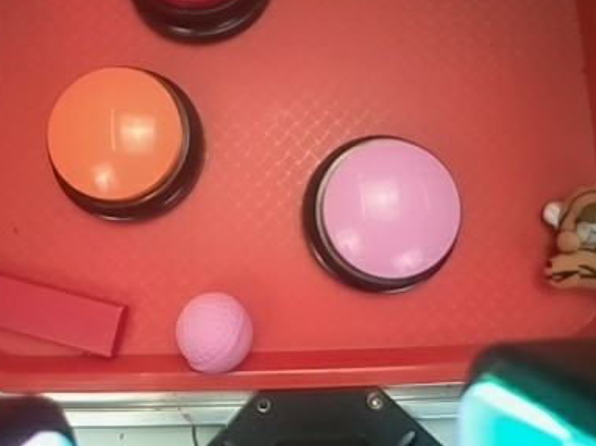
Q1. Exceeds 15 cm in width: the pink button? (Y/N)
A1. N

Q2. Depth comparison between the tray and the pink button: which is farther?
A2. tray

